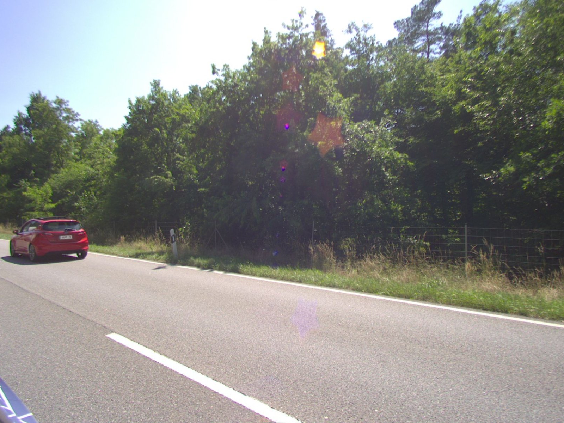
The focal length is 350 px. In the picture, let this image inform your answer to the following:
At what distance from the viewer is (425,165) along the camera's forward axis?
1406 centimetres

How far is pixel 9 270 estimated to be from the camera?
994cm

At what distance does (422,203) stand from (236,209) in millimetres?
8204

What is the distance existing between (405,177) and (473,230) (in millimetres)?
3306

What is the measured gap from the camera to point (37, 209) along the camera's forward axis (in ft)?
133

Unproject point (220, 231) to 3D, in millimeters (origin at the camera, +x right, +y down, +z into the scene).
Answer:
(-2823, 873, 16168)

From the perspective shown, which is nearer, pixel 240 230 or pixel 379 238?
pixel 379 238

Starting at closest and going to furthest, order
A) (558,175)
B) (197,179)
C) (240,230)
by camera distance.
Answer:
(558,175)
(240,230)
(197,179)

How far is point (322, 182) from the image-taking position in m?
13.7

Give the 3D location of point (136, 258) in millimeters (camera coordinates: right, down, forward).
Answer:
(-5294, 1666, 12689)

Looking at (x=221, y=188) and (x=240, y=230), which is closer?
(x=240, y=230)

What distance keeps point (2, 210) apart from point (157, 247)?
1922 inches

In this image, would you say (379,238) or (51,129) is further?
(51,129)

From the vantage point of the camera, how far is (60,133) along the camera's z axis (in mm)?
47230

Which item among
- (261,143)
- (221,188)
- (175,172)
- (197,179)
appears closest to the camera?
(261,143)

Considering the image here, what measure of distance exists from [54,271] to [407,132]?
580 inches

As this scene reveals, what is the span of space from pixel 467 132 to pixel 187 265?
12.6 metres

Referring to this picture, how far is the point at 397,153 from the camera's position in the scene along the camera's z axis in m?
13.6

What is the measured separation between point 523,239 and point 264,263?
9095 millimetres

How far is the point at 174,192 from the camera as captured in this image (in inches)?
880

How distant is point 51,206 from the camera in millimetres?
39355

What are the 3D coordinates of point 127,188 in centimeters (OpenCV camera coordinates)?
(-1001, -147, 2257)

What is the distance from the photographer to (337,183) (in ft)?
45.2
